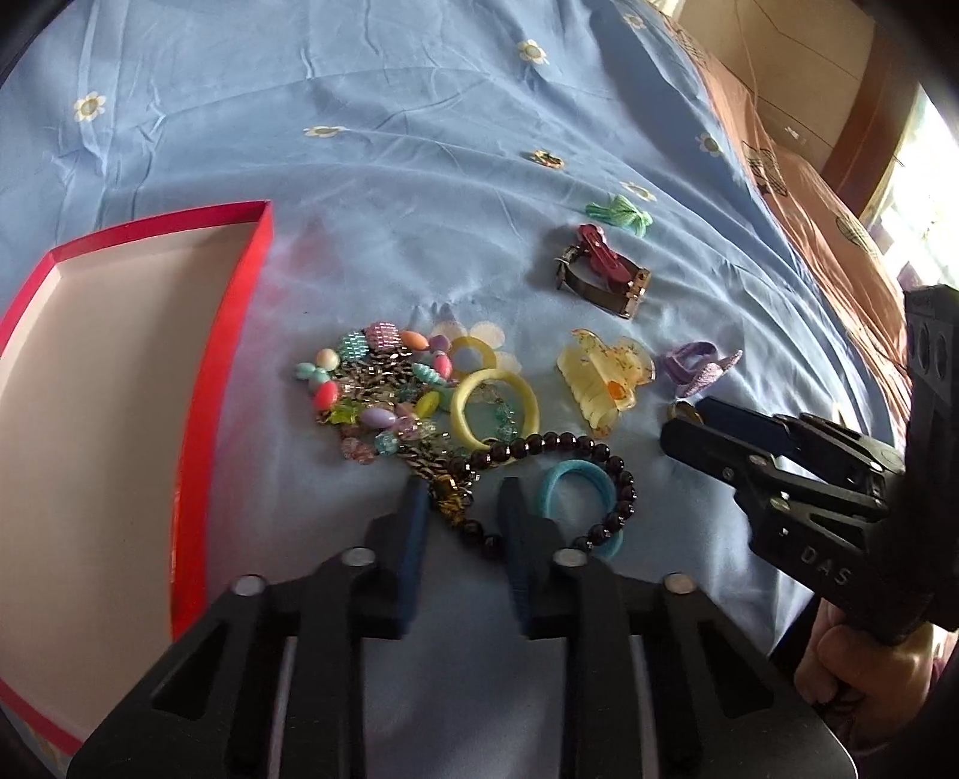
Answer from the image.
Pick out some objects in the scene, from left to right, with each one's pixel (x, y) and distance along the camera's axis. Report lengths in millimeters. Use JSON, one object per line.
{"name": "dark beaded bracelet", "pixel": [452, 492], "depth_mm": 121}
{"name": "yellow ring bangle", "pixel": [489, 359], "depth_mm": 168}
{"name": "yellow ring bangle", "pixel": [531, 424], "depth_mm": 143}
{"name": "blue ring bangle", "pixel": [594, 473], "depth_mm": 133}
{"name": "yellow hair claw clip", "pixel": [603, 379], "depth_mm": 138}
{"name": "green hair bow", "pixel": [621, 213], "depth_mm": 228}
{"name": "purple hair tie", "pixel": [693, 367], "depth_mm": 161}

